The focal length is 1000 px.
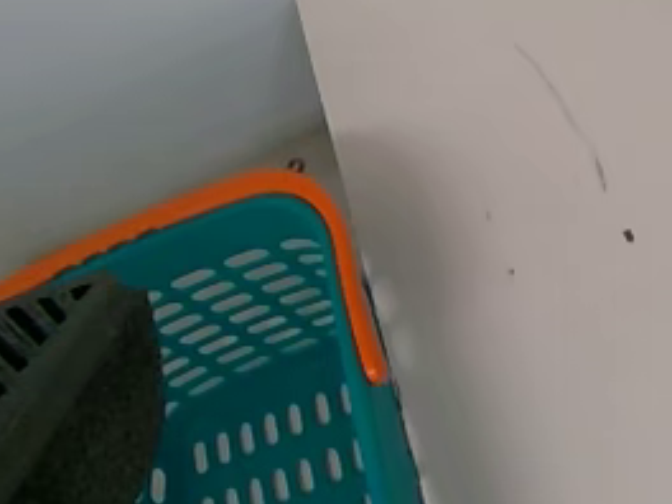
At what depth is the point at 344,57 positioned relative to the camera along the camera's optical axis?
547 millimetres

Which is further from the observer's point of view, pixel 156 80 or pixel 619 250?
pixel 156 80

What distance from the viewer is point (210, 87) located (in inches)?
25.71

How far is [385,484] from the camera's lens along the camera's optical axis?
0.395 metres

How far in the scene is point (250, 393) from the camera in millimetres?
661

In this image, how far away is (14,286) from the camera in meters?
0.555

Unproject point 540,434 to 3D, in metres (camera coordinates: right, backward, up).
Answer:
(0.091, -0.434, -0.080)

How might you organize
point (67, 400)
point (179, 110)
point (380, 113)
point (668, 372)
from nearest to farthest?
1. point (67, 400)
2. point (668, 372)
3. point (380, 113)
4. point (179, 110)

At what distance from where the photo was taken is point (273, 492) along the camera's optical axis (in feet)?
2.089

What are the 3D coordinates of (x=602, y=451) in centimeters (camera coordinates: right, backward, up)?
(11.4, -42.0, -8.6)

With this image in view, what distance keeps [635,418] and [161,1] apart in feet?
1.149

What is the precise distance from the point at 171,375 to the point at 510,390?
26.3 cm

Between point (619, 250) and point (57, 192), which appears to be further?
point (57, 192)

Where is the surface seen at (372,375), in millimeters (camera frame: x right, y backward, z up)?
(16, -414, -50)

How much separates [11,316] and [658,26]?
1.374 feet

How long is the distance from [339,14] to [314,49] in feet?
0.081

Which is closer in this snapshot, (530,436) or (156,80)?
(530,436)

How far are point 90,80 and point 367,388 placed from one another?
1.030 feet

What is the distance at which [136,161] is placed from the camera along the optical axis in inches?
27.98

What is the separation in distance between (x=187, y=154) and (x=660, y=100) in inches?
14.32

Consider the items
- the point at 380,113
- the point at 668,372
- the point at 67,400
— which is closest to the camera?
the point at 67,400

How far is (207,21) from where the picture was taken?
60.0cm

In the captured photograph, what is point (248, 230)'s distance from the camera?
51.7cm
